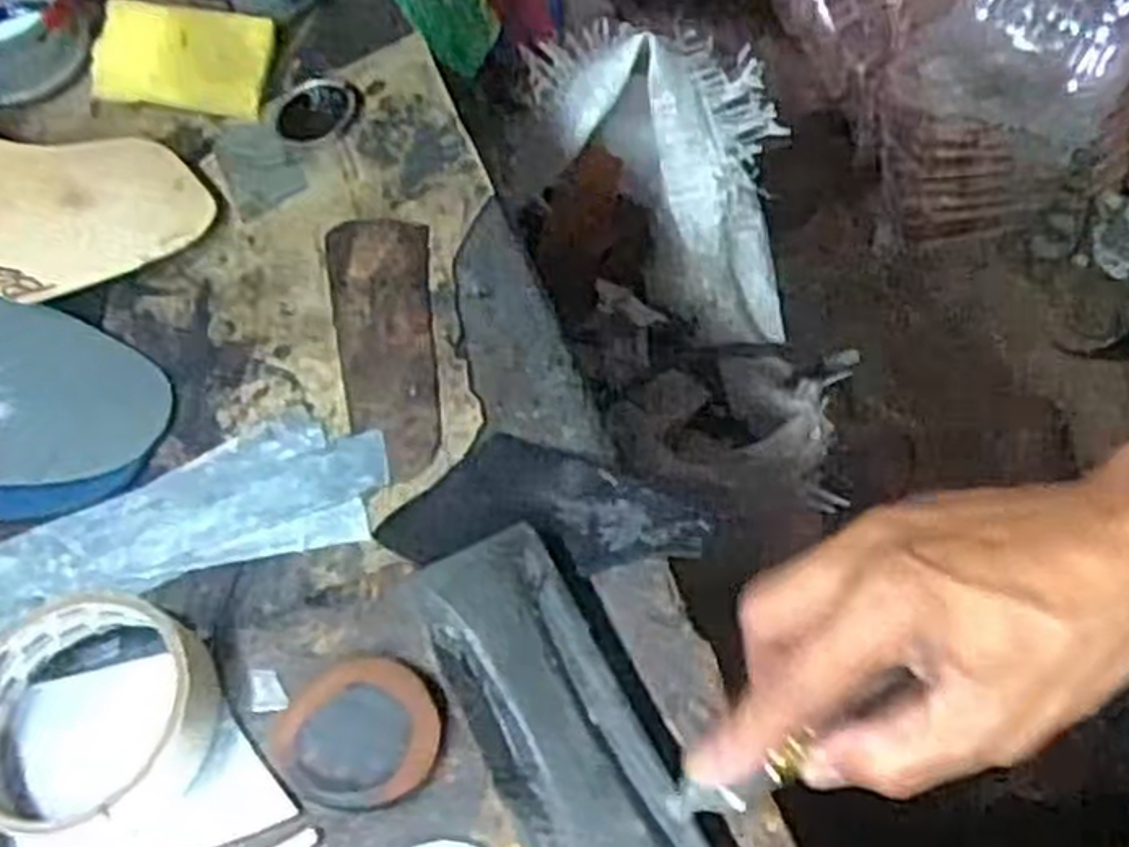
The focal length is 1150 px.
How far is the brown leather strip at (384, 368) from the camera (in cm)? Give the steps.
Edge pixels: (375, 218), (392, 483)
Actual size ≈ 11.5 cm
Apparent size = sqrt((392 - 375)^2 + (483 - 218)^2) = 266 px
Distance = focal length * actual size / apparent size = 1150 * 11.5 / 266 = 49.7 cm
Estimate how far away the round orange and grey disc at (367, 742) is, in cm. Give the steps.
Edge pixels: (270, 734), (444, 734)
Actual size ≈ 5.9 cm
Apparent size = 444 - 270 = 174 px
Distance = focal length * actual size / apparent size = 1150 * 5.9 / 174 = 39.0 cm
